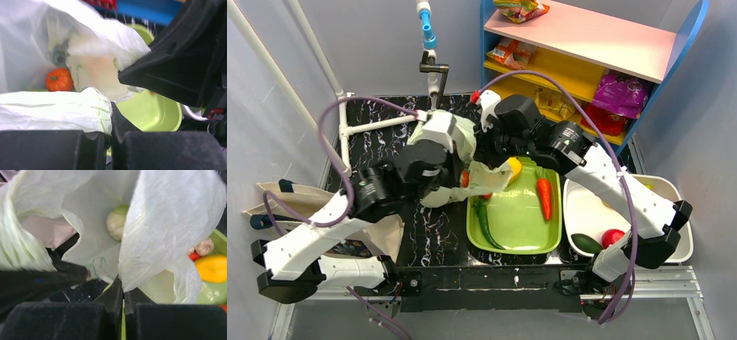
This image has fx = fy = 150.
If you stretched a string from the spot at [151, 234] straight to the spot at [61, 308], how long would it be? Use a full sentence. Answer: The spot at [61, 308] lies at a distance from the spot at [151, 234] of about 8.2 centimeters.
which one closer to camera, the spot at [151, 234] or the spot at [118, 333]? Use a full sentence. Answer: Looking at the spot at [151, 234] and the spot at [118, 333], the camera sits closer to the spot at [118, 333].
Not the pixel distance, the real one: how far is the spot at [128, 267] from the spot at [118, 333]? Use a full sentence. Answer: Measured in 3D, the distance from the spot at [128, 267] to the spot at [118, 333] is 5.1 centimeters.
